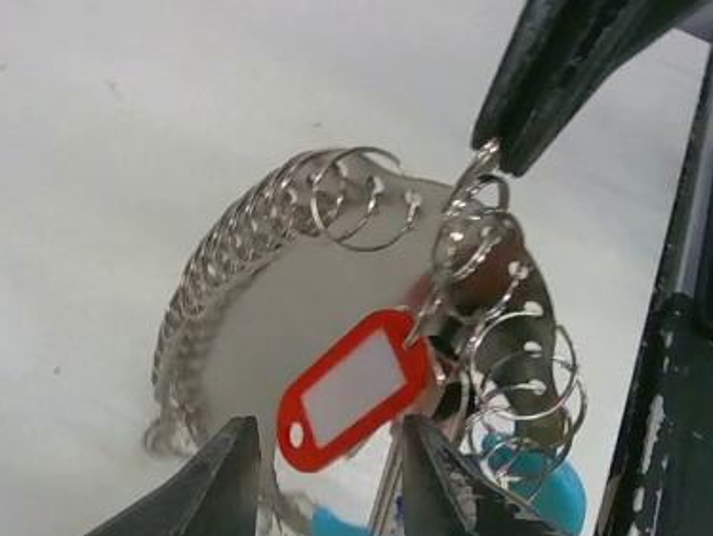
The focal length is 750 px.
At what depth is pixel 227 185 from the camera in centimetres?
38.0

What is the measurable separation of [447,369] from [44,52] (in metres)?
0.358

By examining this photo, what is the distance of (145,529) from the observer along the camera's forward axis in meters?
0.086

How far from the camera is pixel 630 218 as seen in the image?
1.452 feet

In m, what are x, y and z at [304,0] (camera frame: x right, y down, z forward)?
(-0.036, -0.179, 0.518)

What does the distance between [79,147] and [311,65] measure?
0.159 m

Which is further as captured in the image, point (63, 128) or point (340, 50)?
point (340, 50)

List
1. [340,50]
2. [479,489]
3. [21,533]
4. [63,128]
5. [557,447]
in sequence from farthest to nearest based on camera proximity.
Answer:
[340,50] > [63,128] > [21,533] > [557,447] > [479,489]

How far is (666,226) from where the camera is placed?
1.473ft

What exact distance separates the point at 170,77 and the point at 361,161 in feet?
0.979

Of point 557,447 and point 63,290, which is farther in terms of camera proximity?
point 63,290

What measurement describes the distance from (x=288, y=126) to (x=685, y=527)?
28.2cm

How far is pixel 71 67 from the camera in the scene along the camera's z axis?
16.26 inches

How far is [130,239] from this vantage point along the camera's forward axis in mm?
341

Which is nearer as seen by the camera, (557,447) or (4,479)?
(557,447)

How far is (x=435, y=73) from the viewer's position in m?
0.496

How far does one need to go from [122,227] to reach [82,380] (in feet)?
0.279

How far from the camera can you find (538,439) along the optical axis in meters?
0.153

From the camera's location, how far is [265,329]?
19.2cm

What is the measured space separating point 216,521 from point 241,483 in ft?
0.072

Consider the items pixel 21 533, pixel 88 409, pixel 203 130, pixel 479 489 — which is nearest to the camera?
pixel 479 489

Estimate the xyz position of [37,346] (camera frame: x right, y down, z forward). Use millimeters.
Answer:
(-128, 31, 292)

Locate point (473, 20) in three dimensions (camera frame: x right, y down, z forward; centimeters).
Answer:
(8.4, -17.8, 55.5)
